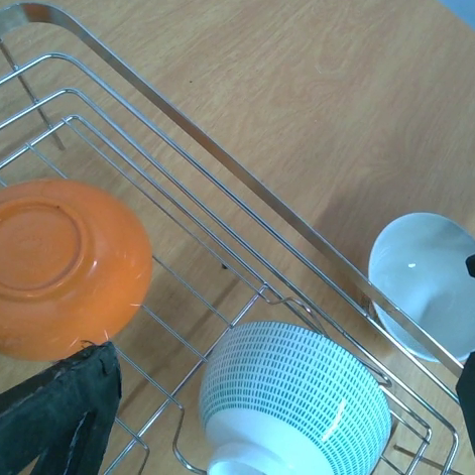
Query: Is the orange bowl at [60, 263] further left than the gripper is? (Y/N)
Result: Y.
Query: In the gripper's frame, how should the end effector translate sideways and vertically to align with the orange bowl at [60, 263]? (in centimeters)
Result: The alignment correction needed for the orange bowl at [60, 263] in the gripper frame is 12.4 cm to the left and 3.6 cm down.
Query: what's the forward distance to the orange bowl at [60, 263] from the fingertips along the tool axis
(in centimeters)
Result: Close to 10.8 cm.
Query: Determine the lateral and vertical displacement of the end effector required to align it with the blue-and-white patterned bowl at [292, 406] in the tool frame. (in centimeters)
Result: The gripper should go 0.2 cm to the right and 8.0 cm down.
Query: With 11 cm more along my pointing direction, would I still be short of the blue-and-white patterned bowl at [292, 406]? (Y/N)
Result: N.
